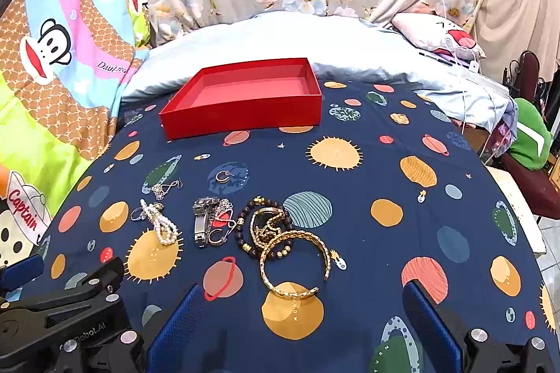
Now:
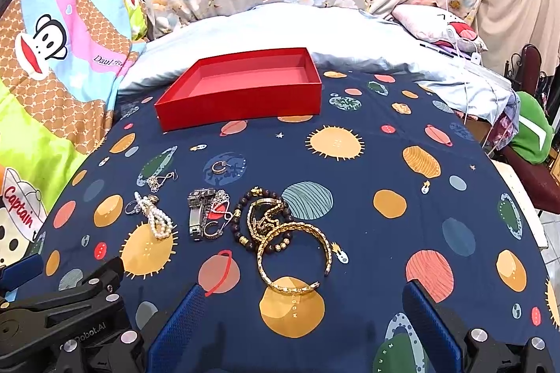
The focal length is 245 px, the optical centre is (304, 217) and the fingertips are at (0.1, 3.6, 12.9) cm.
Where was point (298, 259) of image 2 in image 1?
[299, 265]
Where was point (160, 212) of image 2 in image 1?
[165, 219]
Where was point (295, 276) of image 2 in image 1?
[296, 282]
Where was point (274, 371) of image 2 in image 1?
[276, 370]
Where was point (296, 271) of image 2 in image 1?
[297, 276]
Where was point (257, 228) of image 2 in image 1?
[260, 236]
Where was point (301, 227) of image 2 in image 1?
[302, 235]
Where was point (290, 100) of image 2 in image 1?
[291, 111]
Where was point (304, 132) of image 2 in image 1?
[304, 143]
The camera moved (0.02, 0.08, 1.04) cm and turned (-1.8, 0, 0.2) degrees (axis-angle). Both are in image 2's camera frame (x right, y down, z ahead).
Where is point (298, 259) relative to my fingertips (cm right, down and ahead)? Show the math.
Match in image 1: (299, 265)
Lens distortion: small
With the camera's turn undone = (299, 265) rotated by (1.8, 0, -0.2) degrees = (299, 257)
Shift in y = 257 - 259 = -2 px, too small to triangulate
Estimated depth ≈ 19.2 cm
Right of the camera = (x - centre x) × depth / focal length = (298 - 304) × 19.2 / 245 = -0.5 cm
Down from the camera = (y - centre y) × depth / focal length = (259 - 217) × 19.2 / 245 = 3.3 cm
From the fingertips = (right, down, depth) - fingertips = (-0.5, 3.3, 19.2) - (0.1, 3.6, 12.9) = (-0.6, -0.3, 6.3) cm
If I closed now, would that point be between the fingertips? no
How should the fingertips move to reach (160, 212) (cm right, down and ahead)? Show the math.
Match in image 1: (165, 219)
Lens distortion: too large to triangulate
Estimated depth ≈ 20.9 cm
Right of the camera ≈ -14.0 cm
Down from the camera ≈ -0.5 cm
From the fingertips = (right, down, depth) - fingertips = (-14.0, -0.5, 20.9) - (0.1, 3.6, 12.9) = (-14.1, -4.1, 8.0) cm
If I closed now, would that point be between the fingertips? no
